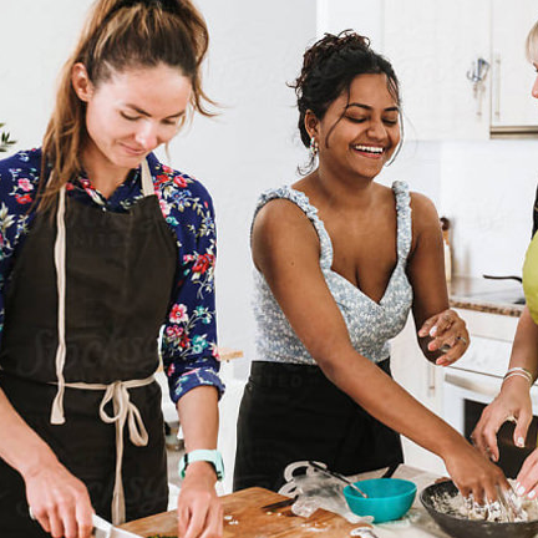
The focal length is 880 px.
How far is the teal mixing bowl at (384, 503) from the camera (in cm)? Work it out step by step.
Edges: (342, 493), (416, 493)
Real size ~ 10.0 cm
Size in the image = 416 - 342 = 74 px
Depth = focal length * real size / size in the image = 880 * 10.0 / 74 = 118.9 cm
